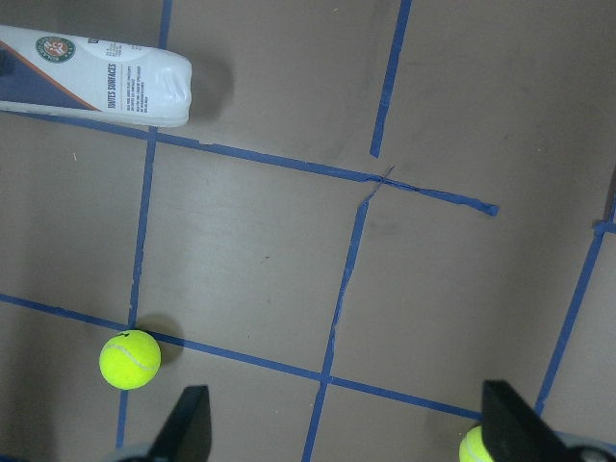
**Question:** Compare point (570, 72) with point (129, 218): which one is closer to the camera?
**Answer:** point (570, 72)

**Question:** If I'm looking through this camera, how far away is point (412, 43)? In centimeters, please. Number only.
**Answer:** 44

**Question:** I want to know how far point (599, 234) is from the camera. In centimeters, please. Number only.
**Answer:** 44

